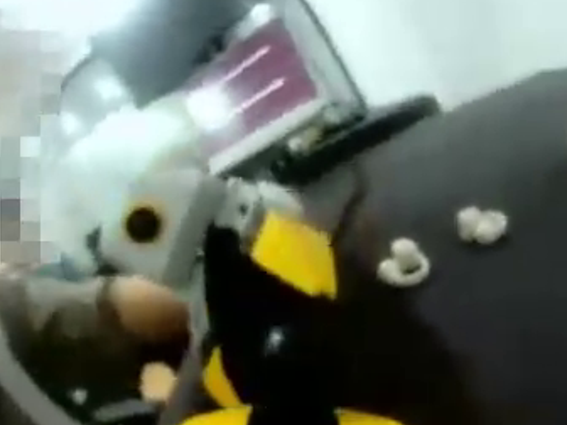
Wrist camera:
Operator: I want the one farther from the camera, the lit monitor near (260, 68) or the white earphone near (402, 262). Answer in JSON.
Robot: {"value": "lit monitor"}
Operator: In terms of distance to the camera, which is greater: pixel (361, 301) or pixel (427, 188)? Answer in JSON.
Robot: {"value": "pixel (427, 188)"}
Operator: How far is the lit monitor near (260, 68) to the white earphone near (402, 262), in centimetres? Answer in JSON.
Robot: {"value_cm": 68.2}
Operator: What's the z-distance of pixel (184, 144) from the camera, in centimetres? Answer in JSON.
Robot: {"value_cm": 260.6}
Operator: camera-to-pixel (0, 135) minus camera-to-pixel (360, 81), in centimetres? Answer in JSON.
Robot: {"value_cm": 55.0}
